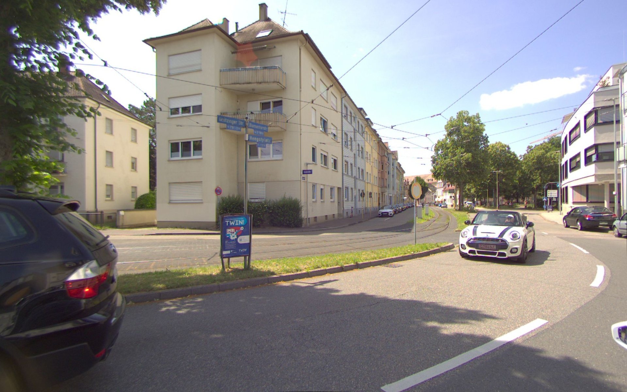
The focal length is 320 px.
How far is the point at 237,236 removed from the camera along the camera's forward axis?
276 inches

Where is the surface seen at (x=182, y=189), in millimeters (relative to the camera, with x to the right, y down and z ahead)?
(-9649, -623, 23250)

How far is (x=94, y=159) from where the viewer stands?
27706mm

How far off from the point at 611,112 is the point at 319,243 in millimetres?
29393

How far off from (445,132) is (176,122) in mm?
49925

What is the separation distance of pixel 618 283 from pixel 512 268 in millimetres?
1954

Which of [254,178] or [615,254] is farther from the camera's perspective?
[254,178]

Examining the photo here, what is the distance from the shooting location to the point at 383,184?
67.3 metres

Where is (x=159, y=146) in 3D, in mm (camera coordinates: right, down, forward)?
(-11581, -3706, 23811)

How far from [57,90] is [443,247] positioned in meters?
11.4

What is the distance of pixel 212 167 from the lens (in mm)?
22372

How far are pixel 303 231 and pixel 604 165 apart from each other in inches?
1056

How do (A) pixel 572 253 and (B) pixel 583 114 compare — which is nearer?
(A) pixel 572 253

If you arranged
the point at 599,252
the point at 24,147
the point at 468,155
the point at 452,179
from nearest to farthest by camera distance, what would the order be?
1. the point at 24,147
2. the point at 599,252
3. the point at 468,155
4. the point at 452,179

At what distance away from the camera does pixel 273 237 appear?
15766 millimetres

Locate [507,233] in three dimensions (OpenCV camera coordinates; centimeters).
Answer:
(537, 93, 901)

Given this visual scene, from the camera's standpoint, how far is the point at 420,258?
9196 millimetres

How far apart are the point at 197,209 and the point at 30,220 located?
2036 cm

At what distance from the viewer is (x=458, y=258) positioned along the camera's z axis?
9.05 m

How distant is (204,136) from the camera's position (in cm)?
2253

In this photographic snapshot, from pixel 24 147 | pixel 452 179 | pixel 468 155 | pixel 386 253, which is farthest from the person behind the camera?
pixel 452 179

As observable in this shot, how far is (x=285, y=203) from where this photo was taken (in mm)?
22818
